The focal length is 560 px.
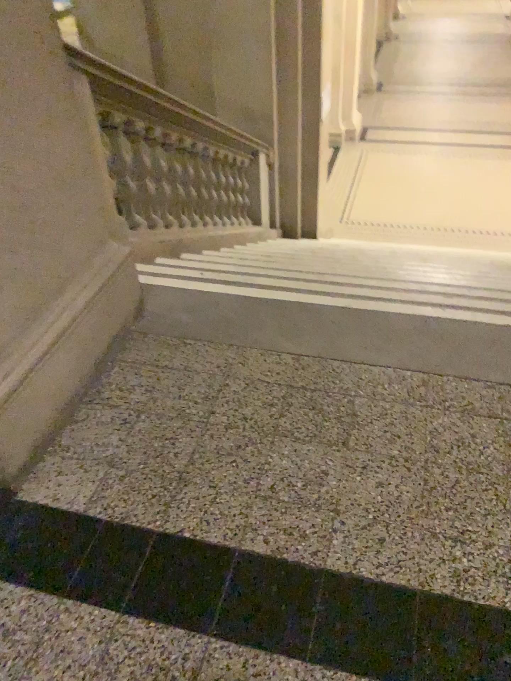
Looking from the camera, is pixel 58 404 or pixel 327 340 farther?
pixel 327 340

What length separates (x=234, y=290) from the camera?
7.21ft

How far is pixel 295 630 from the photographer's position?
116 cm

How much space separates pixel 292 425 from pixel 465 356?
63 cm

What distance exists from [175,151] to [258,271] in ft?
4.20

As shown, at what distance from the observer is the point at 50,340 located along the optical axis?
155 cm

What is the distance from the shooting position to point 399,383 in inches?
68.0

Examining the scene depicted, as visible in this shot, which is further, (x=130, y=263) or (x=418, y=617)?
(x=130, y=263)

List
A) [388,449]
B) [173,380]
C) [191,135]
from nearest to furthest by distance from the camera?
[388,449] < [173,380] < [191,135]

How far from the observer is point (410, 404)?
5.41 ft

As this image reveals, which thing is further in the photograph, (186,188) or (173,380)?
(186,188)

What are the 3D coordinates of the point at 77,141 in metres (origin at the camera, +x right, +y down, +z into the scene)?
(-0.49, -0.53, 1.57)

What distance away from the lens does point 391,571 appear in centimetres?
125

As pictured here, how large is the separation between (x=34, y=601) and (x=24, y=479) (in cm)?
33

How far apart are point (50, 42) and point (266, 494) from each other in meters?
1.27

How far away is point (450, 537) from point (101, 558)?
0.81 metres

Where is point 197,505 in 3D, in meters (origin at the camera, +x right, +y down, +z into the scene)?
(-0.14, 0.43, 1.40)

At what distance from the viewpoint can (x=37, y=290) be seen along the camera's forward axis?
1.49 meters

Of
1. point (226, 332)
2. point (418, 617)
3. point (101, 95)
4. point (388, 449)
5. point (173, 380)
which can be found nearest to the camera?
point (418, 617)

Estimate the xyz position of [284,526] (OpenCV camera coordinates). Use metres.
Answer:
(0.07, 0.46, 1.35)

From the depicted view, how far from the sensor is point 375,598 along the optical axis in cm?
120

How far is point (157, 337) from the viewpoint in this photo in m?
1.95

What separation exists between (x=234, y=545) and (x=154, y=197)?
2.36m
